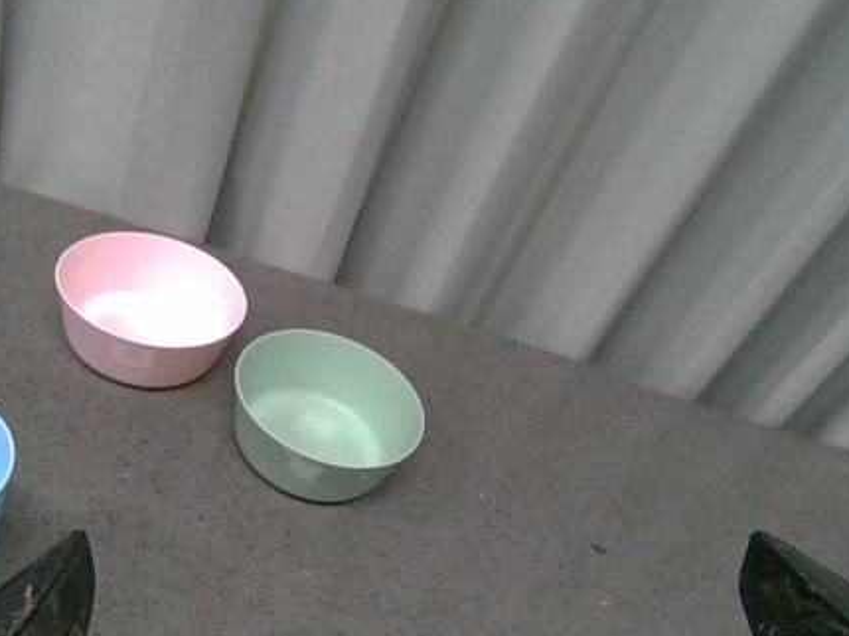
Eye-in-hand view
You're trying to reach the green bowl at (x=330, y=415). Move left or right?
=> Left
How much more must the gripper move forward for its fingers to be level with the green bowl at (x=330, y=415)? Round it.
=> 36 cm
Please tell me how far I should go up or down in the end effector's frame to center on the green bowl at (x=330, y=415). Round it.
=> Down 21 cm
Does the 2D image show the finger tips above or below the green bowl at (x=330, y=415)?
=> Below
